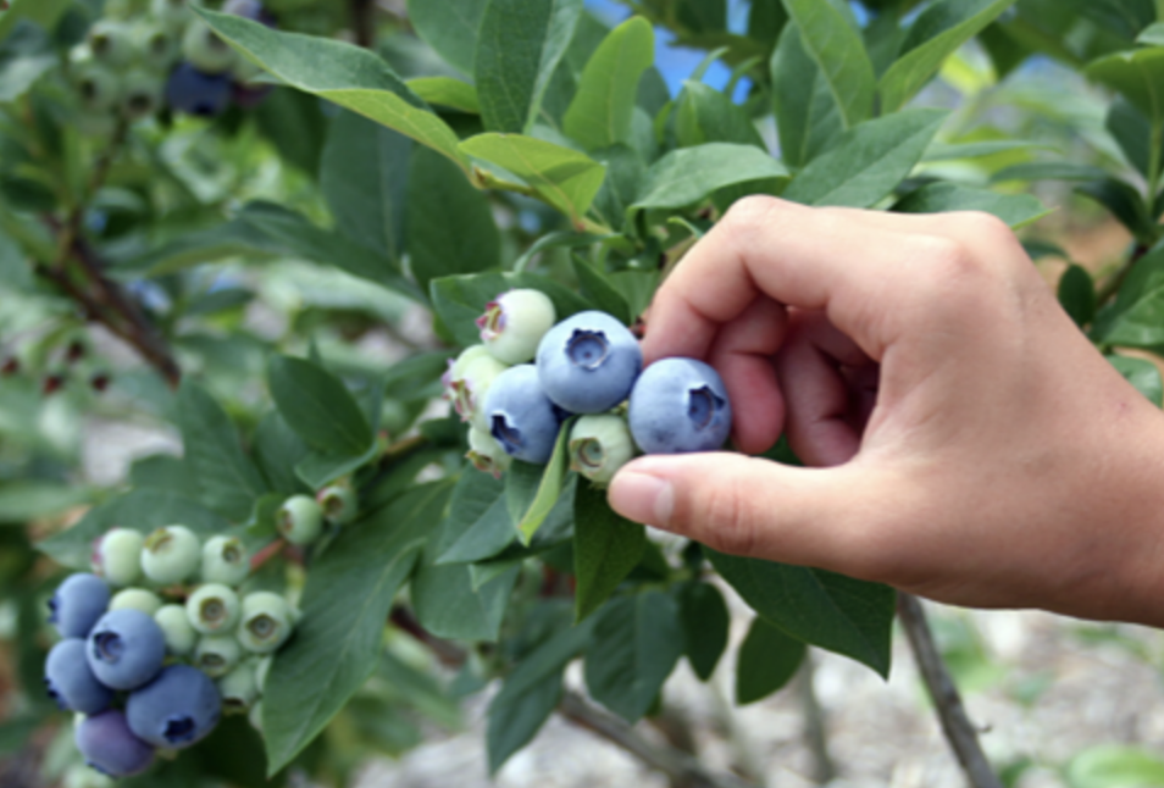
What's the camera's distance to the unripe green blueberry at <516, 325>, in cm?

23.2 cm

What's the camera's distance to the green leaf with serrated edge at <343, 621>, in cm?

29.0 cm

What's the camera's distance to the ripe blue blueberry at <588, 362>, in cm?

22.3 cm

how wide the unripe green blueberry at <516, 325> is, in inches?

0.5 in

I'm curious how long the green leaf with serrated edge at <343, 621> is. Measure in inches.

2.6 in

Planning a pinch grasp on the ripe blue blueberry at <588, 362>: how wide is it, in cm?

1.7 cm

